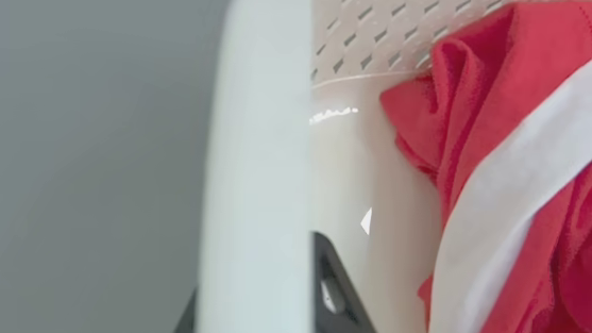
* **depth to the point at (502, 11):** 18.1 centimetres
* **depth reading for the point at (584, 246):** 17.2 centimetres
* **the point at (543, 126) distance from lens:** 17.1 centimetres
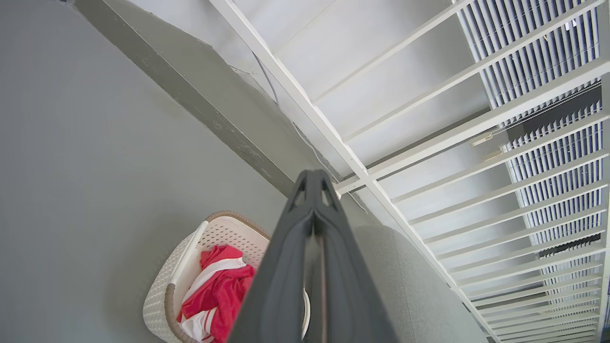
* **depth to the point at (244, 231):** 49.6 centimetres
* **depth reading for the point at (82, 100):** 45.7 centimetres
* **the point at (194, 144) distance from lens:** 63.9 centimetres
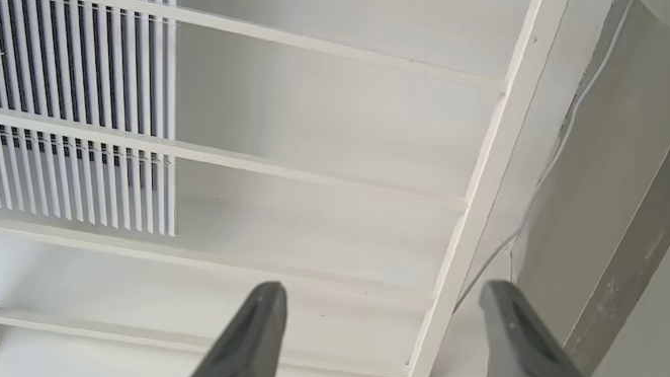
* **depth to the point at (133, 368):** 98.0 centimetres
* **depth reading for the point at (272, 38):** 72.4 centimetres
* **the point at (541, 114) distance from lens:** 93.1 centimetres
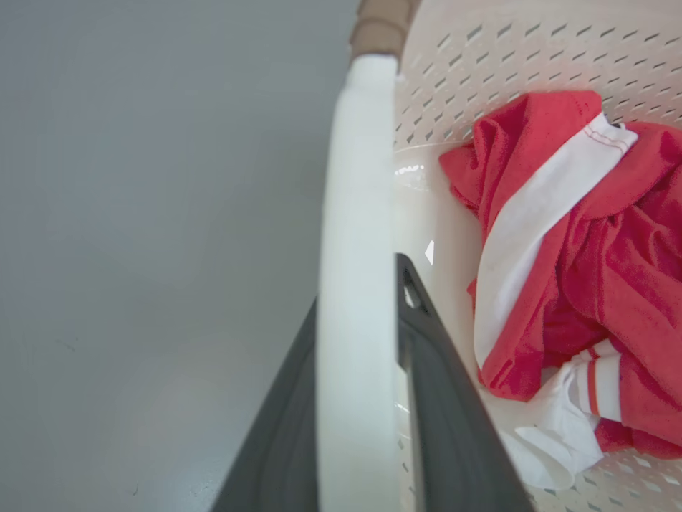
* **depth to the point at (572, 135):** 15.8 centimetres
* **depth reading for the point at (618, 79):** 15.4 centimetres
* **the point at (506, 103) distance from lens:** 16.7 centimetres
